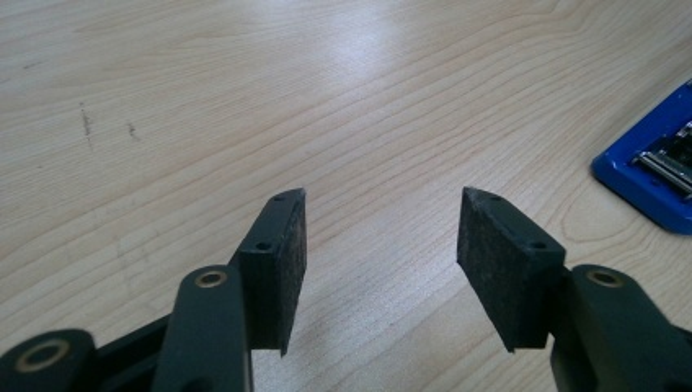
measured depth of the spot at (41, 20): 24.9 cm
camera range to the spot at (22, 302): 13.8 cm
the stapler at pixel (653, 167) observed depth: 15.6 cm
